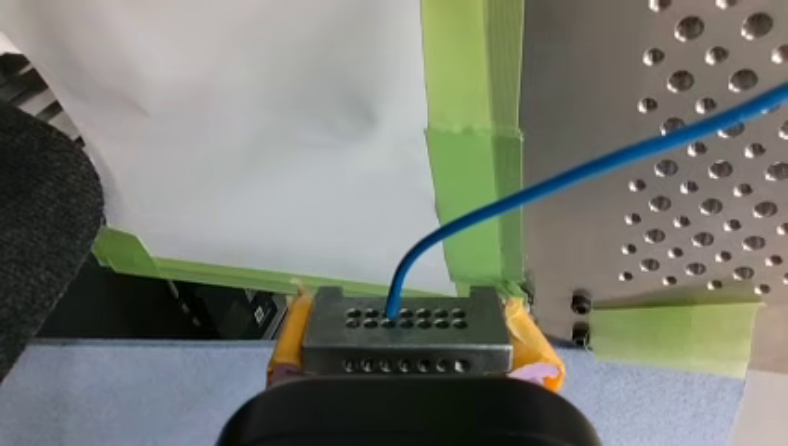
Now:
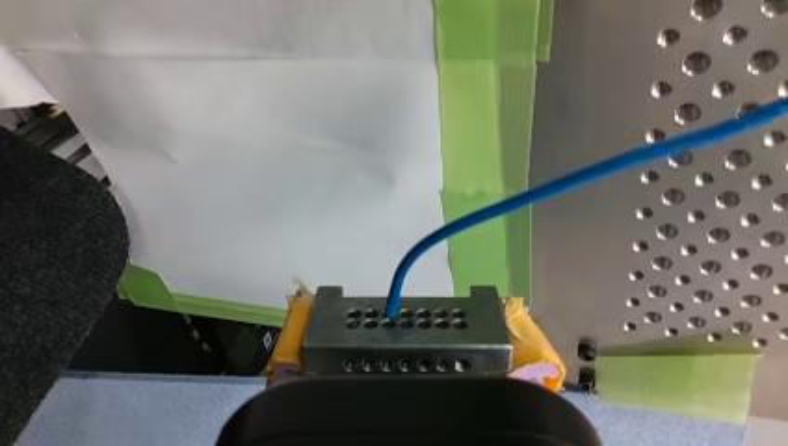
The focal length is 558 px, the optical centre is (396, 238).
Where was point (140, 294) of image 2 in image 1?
[120, 260]
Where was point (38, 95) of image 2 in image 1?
[2, 46]
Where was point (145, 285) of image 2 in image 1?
[125, 250]
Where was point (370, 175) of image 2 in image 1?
[351, 118]
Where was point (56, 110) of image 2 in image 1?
[25, 67]
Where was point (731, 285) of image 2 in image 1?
[733, 227]
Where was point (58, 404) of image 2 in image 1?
[38, 373]
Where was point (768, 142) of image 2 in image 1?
[774, 62]
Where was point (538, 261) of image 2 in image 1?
[529, 207]
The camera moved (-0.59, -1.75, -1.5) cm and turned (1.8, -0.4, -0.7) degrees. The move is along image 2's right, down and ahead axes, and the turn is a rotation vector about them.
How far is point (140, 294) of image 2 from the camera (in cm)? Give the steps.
Same point in image 1: (120, 260)
Lens distortion: small
Corrected for the turn = (120, 260) rotated by (-1.8, 0.4, 0.7) degrees = (124, 274)
Disparity in y = 274 - 294 = -20 px
Pixels from centre = 274 - 238 = 36 px
Depth = (focal length * move down - pixels from centre * move ahead) / disparity = (558 * (-1.75) - 36 * (-1.5)) / (-20) = (-976.5 - (-54)) / (-20) = -922.5 / (-20) = 46.1 cm
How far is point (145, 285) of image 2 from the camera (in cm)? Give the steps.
Same point in image 1: (125, 250)
Lens distortion: small
Corrected for the turn = (125, 250) rotated by (-1.8, 0.4, 0.7) degrees = (129, 264)
Disparity in y = 264 - 285 = -21 px
Pixels from centre = 264 - 238 = 26 px
Depth = (focal length * move down - pixels from centre * move ahead) / disparity = (558 * (-1.75) - 26 * (-1.5)) / (-21) = (-976.5 - (-39)) / (-21) = -937.5 / (-21) = 44.6 cm
